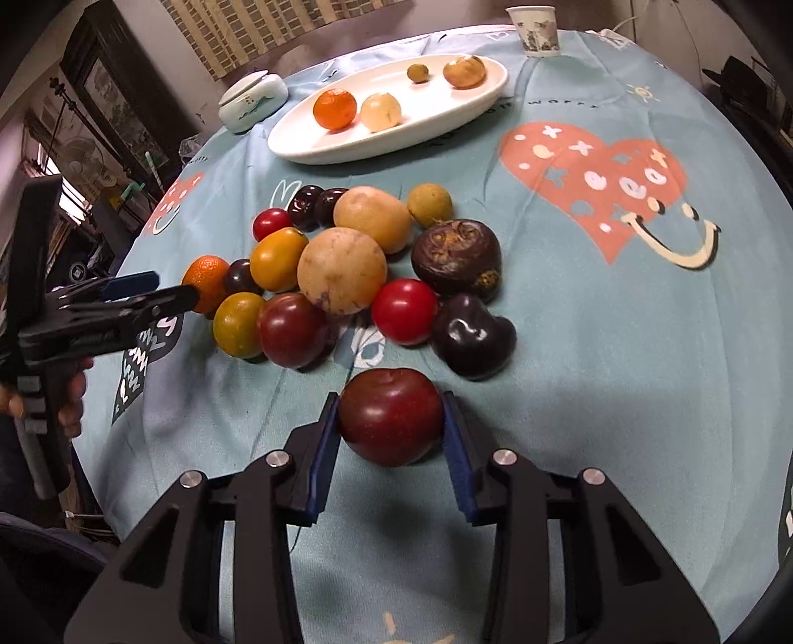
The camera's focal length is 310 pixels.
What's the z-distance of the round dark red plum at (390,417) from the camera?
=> around 0.097m
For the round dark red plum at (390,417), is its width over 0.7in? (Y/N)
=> Y
